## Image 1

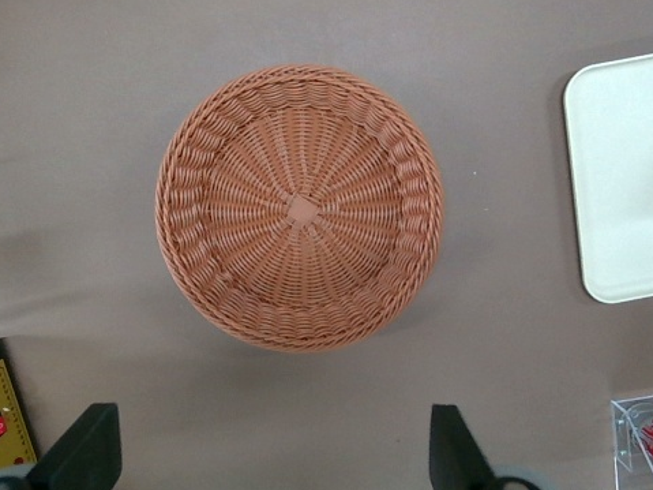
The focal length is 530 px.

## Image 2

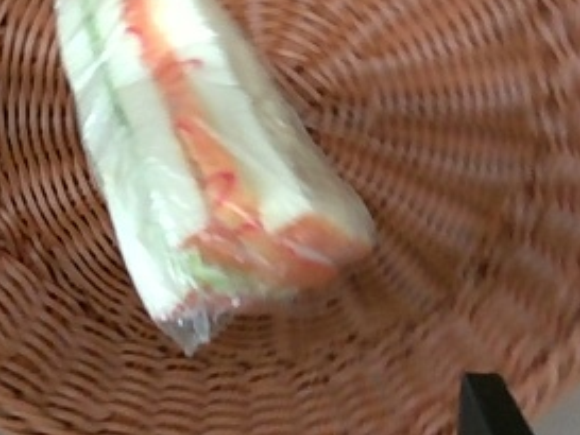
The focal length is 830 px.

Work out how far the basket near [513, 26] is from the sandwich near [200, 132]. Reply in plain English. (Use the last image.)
Straight-line distance, the basket near [513, 26] to the sandwich near [200, 132]: 0.144 m.
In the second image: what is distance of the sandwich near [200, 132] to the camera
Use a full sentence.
The z-distance from the camera to the sandwich near [200, 132] is 0.218 m.
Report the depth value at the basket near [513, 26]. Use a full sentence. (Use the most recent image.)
The distance between the lens and the basket near [513, 26] is 0.301 m.
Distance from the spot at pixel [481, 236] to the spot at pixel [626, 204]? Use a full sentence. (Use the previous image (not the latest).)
The real-world distance between the spot at pixel [626, 204] and the spot at pixel [481, 236] is approximately 0.163 m.
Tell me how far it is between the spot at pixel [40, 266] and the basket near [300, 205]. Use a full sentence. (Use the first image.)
The estimated distance from the basket near [300, 205] to the spot at pixel [40, 266] is 0.307 m.
